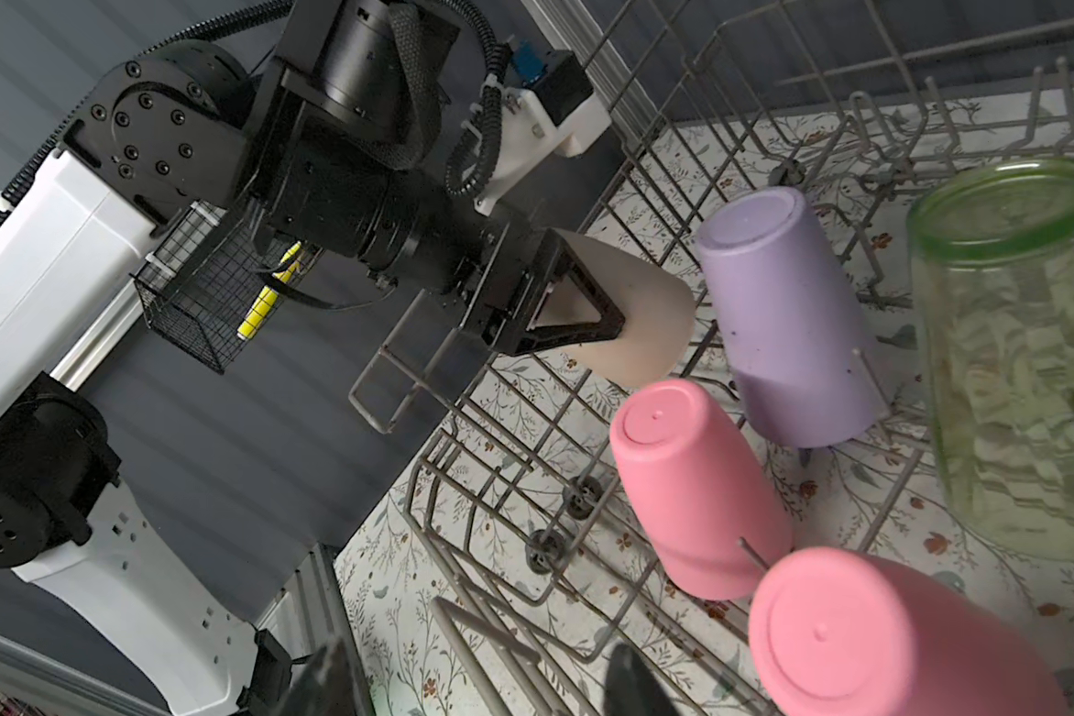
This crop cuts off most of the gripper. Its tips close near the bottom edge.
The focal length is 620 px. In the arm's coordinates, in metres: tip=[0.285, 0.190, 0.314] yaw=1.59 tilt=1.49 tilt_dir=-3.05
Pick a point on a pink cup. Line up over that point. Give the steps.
Pink cup: at (902, 675)
Where the gripper would land: below the image
Offset right in the image ≈ 0.036 m
Offset up in the image ≈ 0.055 m
Image right, in the arm's axes = (cos(yaw), sin(yaw)) = (cos(1.59), sin(1.59)) = (-0.019, 1.000)
Image up, in the arm's axes = (-sin(yaw), cos(yaw)) = (-1.000, -0.019)
Move = offset right · image right + offset up · image up = 0.036 · (-0.019, 1.000) + 0.055 · (-1.000, -0.019) = (-0.056, 0.035) m
Target = tip + move = (0.285, 0.190) + (-0.056, 0.035) = (0.229, 0.225) m
Length of the move = √((-0.056)² + 0.035²) = 0.066 m
Lined up before moving (within 0.02 m)? 0.066 ≥ 0.02, so no
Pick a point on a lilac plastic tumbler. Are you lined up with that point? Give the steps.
Lilac plastic tumbler: at (773, 274)
Where the gripper would land: below the image
Offset right in the image ≈ 0.075 m
Offset up in the image ≈ 0.233 m
Image right, in the arm's axes = (cos(yaw), sin(yaw)) = (cos(1.59), sin(1.59)) = (-0.019, 1.000)
Image up, in the arm's axes = (-sin(yaw), cos(yaw)) = (-1.000, -0.019)
Move = offset right · image right + offset up · image up = 0.075 · (-0.019, 1.000) + 0.233 · (-1.000, -0.019) = (-0.234, 0.071) m
Target = tip + move = (0.285, 0.190) + (-0.234, 0.071) = (0.051, 0.261) m
Length of the move = √((-0.234)² + 0.071²) = 0.245 m
Lined up (within 0.02 m)? 0.245 ≥ 0.02, so no
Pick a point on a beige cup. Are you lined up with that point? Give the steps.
Beige cup: at (657, 304)
Where the gripper would land: below the image
Offset right in the image ≈ 0.014 m
Offset up in the image ≈ 0.269 m
Image right, in the arm's axes = (cos(yaw), sin(yaw)) = (cos(1.59), sin(1.59)) = (-0.019, 1.000)
Image up, in the arm's axes = (-sin(yaw), cos(yaw)) = (-1.000, -0.019)
Move = offset right · image right + offset up · image up = 0.014 · (-0.019, 1.000) + 0.269 · (-1.000, -0.019) = (-0.269, 0.009) m
Target = tip + move = (0.285, 0.190) + (-0.269, 0.009) = (0.016, 0.199) m
Length of the move = √((-0.269)² + 0.009²) = 0.269 m
Lined up (within 0.02 m)? 0.269 ≥ 0.02, so no
